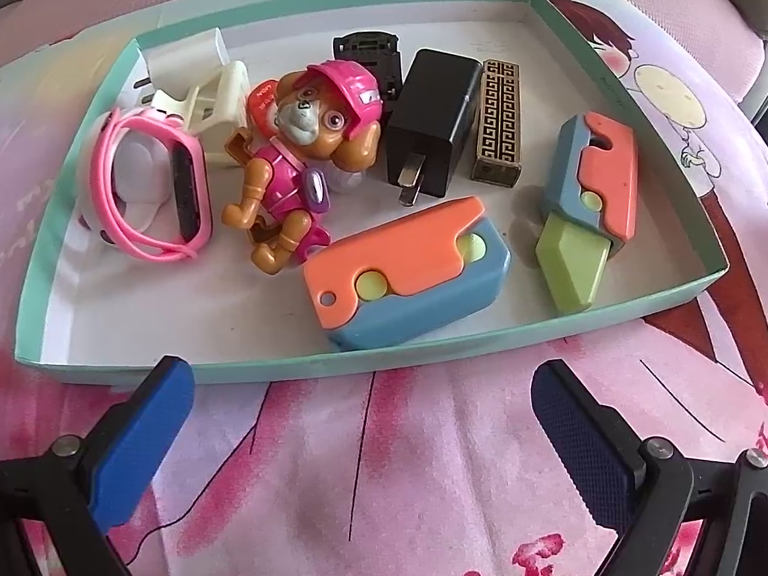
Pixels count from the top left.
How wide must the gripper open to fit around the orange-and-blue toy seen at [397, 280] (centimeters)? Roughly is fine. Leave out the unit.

4

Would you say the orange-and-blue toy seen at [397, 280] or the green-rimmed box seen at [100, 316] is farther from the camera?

green-rimmed box

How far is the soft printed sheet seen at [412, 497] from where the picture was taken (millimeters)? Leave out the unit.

113

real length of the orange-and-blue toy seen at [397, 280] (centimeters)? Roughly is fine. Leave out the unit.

7

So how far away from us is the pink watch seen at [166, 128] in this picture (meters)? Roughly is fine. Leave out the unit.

0.14

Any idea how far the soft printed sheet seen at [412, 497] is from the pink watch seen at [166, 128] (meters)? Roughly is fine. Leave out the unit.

0.16

